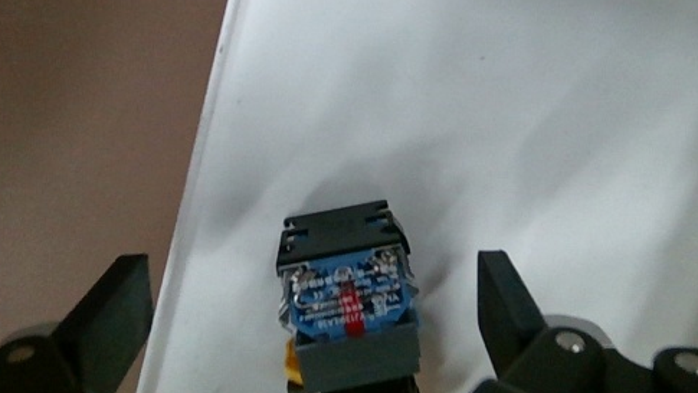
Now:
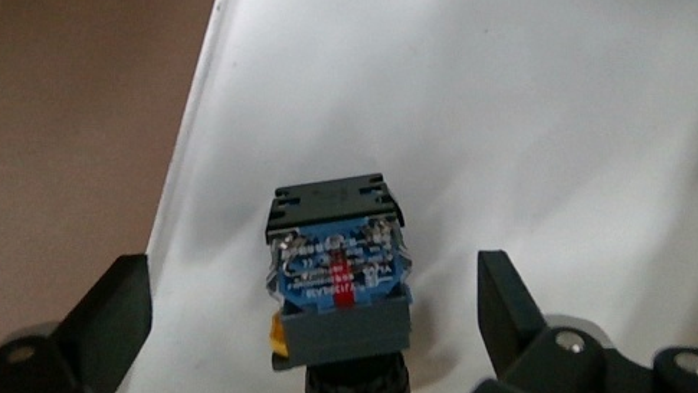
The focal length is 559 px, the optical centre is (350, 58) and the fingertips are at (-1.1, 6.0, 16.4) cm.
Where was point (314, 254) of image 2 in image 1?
[324, 287]
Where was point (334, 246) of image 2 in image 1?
[343, 278]
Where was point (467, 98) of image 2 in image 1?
[463, 117]
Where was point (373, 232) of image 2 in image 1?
[380, 263]
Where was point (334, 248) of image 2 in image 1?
[343, 280]
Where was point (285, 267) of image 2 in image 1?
[296, 299]
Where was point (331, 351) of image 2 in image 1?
[344, 378]
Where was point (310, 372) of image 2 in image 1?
out of view
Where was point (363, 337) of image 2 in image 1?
[374, 363]
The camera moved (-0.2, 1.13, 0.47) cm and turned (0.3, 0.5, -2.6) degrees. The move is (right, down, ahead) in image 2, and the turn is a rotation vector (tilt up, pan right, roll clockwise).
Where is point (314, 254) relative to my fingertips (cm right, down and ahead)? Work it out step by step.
Match in image 1: (324, 287)
Lens distortion: small
Corrected for the turn = (324, 287) rotated by (-0.3, -0.5, 2.6) degrees = (309, 289)
Shift in y = 289 - 254 = 35 px
Pixels from centre = 289 - 58 = 231 px
Depth = (focal length * move down - pixels from centre * move ahead) / shift = (559 * 1.13 - 231 * 0.47) / 35 = (631.67 - 108.57) / 35 = 523.1 / 35 = 14.9 cm
Right of the camera = (x - centre x) * depth / focal length = (314 - 350) * 14.9 / 559 = -1.0 cm
Down from the camera = (y - centre y) * depth / focal length = (254 - 58) * 14.9 / 559 = 5.2 cm
Offset = (right, down, depth) - fingertips = (-1.0, 5.2, 14.9) - (-1.1, 6.0, 16.4) = (0.1, -0.8, -1.5) cm
Between the fingers? yes
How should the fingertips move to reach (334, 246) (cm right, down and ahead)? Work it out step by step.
Match in image 1: (343, 278)
Lens distortion: small
Corrected for the turn = (343, 278) rotated by (-0.3, -0.5, 2.6) degrees = (328, 281)
Shift in y = 281 - 246 = 35 px
Pixels from centre = 281 - 58 = 223 px
Depth = (focal length * move down - pixels from centre * move ahead) / shift = (559 * 1.13 - 223 * 0.47) / 35 = (631.67 - 104.81) / 35 = 526.86 / 35 = 15.1 cm
Right of the camera = (x - centre x) * depth / focal length = (334 - 350) * 15.1 / 559 = -0.4 cm
Down from the camera = (y - centre y) * depth / focal length = (246 - 58) * 15.1 / 559 = 5.1 cm
Offset = (right, down, depth) - fingertips = (-0.4, 5.1, 15.1) - (-1.1, 6.0, 16.4) = (0.7, -0.9, -1.3) cm
Between the fingers? yes
